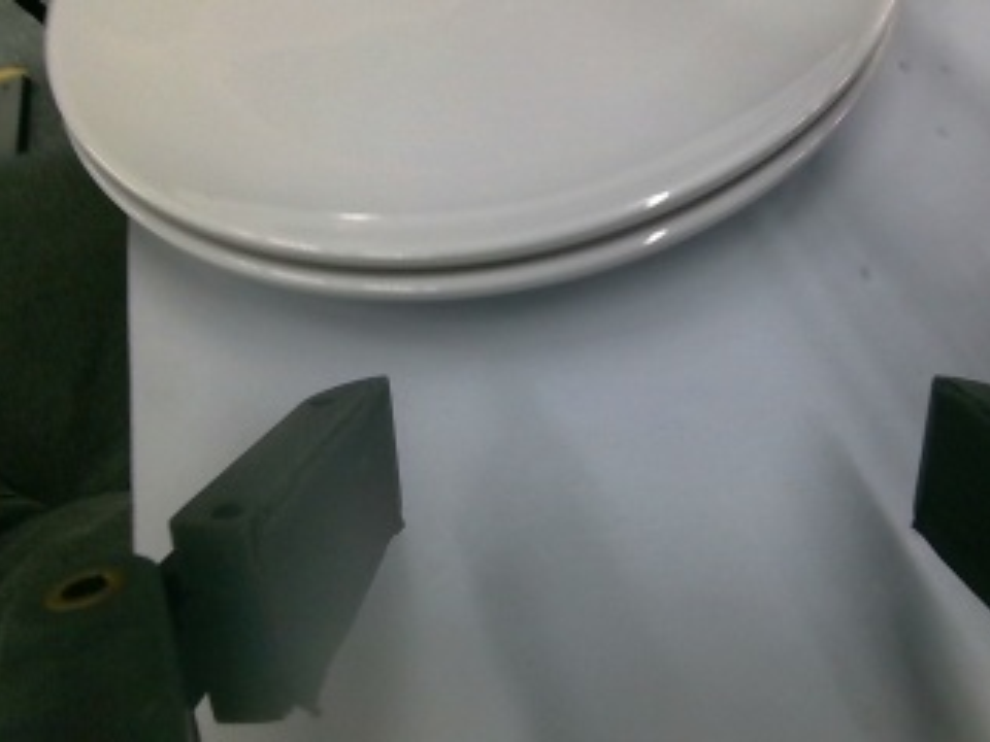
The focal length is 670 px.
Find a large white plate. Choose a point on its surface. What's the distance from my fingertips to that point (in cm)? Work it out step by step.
Where the fingertips would meet: at (648, 408), depth ≈ 11.2 cm
Large white plate: at (354, 131), depth ≈ 15.6 cm
Forward = object depth - fingertip depth = 15.6 - 11.2 = 4.4 cm
Right of the fingertips ≈ -6.5 cm
Down from the fingertips ≈ -6.2 cm
Straight-line distance = √(forward² + right² + down²) = √(4.4² + (-6.5)² + (-6.2)²) = 10.0 cm
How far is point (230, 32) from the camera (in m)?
0.169
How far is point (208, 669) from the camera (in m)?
0.062
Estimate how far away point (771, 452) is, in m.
0.122
